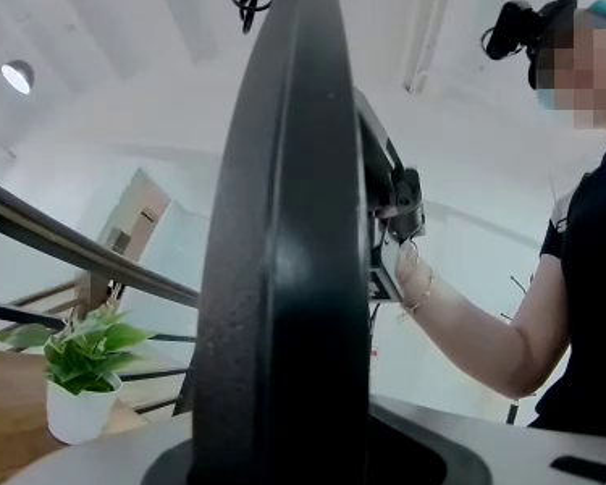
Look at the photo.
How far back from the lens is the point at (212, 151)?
approx. 2.14 meters

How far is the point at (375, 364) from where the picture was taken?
approx. 2.28 meters

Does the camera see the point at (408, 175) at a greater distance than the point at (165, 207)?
no

